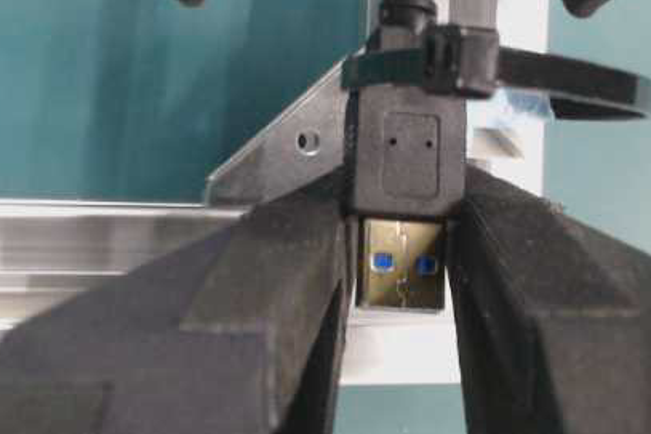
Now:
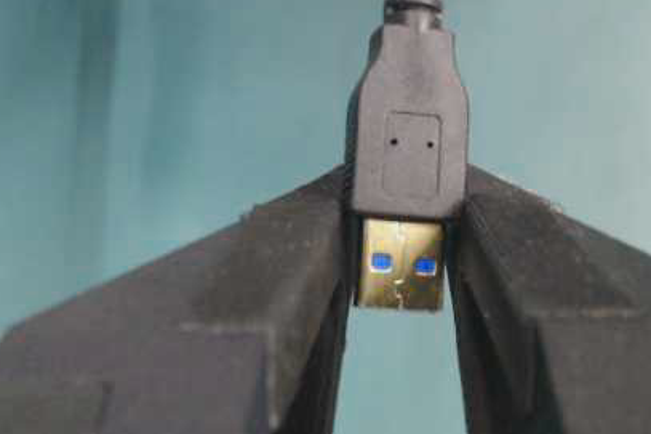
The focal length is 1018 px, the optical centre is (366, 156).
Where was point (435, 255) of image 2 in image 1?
moved
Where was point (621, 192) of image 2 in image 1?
out of view
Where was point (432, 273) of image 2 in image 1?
moved
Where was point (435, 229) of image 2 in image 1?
moved
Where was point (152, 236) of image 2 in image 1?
out of view
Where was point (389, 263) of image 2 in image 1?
moved
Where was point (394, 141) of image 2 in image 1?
moved
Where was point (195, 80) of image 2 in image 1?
out of view
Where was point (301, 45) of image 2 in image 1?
out of view
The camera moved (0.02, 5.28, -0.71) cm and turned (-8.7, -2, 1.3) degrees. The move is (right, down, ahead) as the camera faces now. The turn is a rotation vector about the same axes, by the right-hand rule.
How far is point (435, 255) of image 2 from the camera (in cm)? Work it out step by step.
Same point in image 1: it moved, so can't triangulate
Estimated depth ~ 12.6 cm
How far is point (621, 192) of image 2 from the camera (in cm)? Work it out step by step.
Same point in image 1: out of view, so can't triangulate
Estimated depth ~ 23.6 cm
